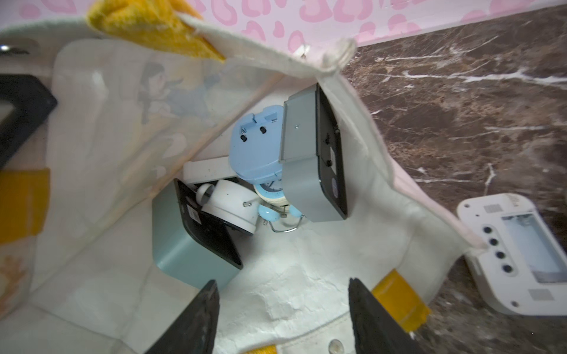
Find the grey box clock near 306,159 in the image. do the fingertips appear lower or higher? lower
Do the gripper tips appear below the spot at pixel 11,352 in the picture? no
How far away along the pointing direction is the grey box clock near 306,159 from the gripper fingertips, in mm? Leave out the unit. 117
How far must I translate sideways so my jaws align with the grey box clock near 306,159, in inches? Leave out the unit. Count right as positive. 0.9
